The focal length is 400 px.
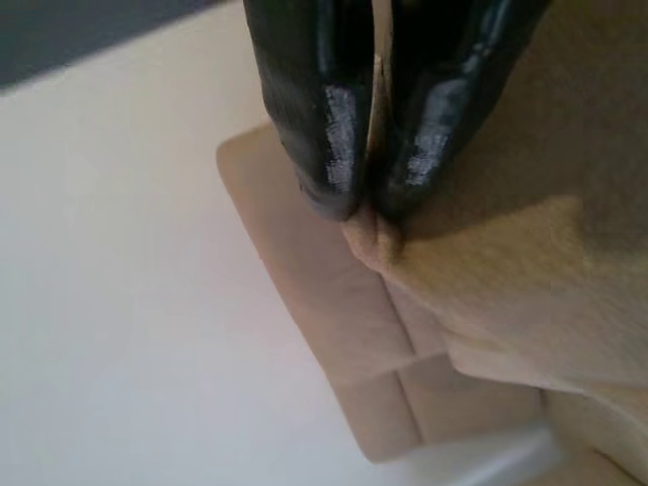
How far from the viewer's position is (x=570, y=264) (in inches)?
3.28

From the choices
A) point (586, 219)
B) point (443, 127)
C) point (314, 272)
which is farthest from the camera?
point (314, 272)

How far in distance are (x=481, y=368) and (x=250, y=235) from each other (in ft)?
1.680

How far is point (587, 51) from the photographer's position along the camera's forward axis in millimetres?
77

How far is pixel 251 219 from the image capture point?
2.643 feet

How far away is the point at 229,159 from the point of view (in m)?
0.787

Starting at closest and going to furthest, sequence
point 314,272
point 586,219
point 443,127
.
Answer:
point 443,127
point 586,219
point 314,272

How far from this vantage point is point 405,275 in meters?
0.090

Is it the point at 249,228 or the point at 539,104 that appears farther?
the point at 249,228

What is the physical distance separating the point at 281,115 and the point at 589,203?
6.4 centimetres

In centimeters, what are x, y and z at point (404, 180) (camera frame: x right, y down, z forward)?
(1.4, -1.2, 7.3)

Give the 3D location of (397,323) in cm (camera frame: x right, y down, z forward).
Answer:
(15.1, 15.0, 84.4)

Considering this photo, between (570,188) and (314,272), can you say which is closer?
(570,188)

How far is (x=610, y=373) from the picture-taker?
9.7 cm

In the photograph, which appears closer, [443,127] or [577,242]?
[443,127]

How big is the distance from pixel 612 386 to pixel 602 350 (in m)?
0.015

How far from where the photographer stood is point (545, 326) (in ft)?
0.296

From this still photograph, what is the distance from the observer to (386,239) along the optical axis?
0.086 m

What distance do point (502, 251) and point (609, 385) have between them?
0.159 feet

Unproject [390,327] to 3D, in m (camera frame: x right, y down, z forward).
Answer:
(0.136, 0.159, 0.843)

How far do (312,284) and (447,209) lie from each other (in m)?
0.732

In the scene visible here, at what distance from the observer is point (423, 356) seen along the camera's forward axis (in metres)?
0.866
